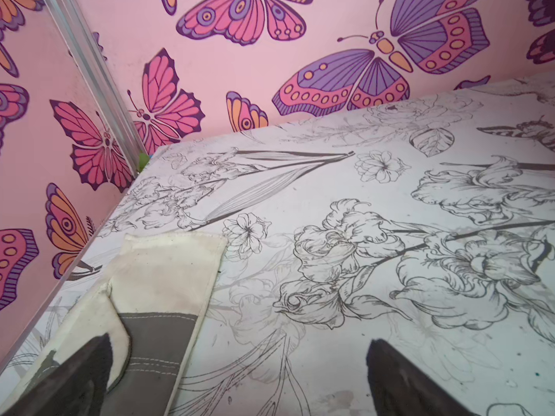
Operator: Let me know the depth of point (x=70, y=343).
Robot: Roughly 19 centimetres.
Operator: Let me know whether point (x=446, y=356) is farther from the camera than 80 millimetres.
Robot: Yep.
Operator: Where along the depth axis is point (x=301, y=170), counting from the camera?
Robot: Roughly 35 centimetres.
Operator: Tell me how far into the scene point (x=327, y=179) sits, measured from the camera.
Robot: Roughly 33 centimetres.
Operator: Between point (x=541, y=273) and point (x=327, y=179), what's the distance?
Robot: Roughly 18 centimetres.
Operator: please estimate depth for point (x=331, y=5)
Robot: Roughly 39 centimetres.
